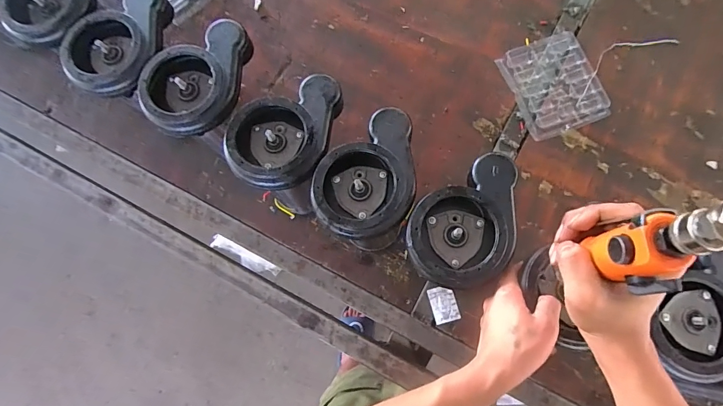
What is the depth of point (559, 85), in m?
0.653
